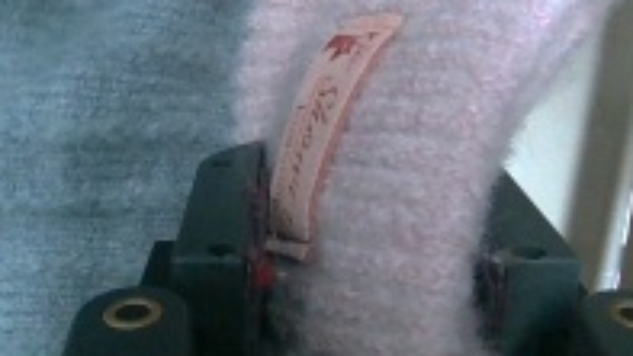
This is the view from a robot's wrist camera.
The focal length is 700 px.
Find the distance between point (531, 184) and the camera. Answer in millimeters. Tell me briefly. Seen from the camera, point (531, 184) lies at a depth of 163 millimeters.
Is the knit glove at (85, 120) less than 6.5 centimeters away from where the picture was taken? No
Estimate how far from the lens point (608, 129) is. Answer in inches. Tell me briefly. The z-distance from the camera to point (608, 129) is 6.3 inches.
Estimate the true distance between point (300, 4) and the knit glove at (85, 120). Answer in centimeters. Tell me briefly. The estimated distance from the knit glove at (85, 120) to point (300, 4) is 3.8 centimeters.
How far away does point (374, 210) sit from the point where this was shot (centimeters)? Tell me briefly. Point (374, 210) is at a depth of 8.5 centimeters.
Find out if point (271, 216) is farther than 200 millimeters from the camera No
